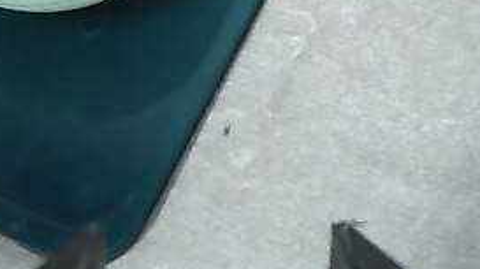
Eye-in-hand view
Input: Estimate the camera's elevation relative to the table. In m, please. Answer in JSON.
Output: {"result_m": 0.28}
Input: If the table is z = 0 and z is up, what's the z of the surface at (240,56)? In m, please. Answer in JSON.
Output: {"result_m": 0.00}
